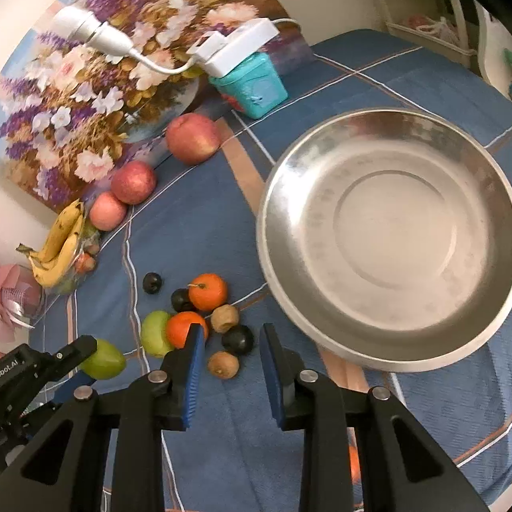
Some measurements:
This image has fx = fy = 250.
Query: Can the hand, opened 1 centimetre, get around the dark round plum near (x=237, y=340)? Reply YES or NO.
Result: NO.
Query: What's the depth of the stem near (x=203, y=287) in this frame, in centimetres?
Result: 21.4 centimetres from the camera.
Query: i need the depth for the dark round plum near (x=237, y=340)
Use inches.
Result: 7.4 inches, roughly.
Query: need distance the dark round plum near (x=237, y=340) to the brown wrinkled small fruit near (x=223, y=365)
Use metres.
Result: Around 0.024 metres.
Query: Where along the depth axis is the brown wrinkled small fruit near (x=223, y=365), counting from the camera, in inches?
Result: Depth: 7.3 inches.
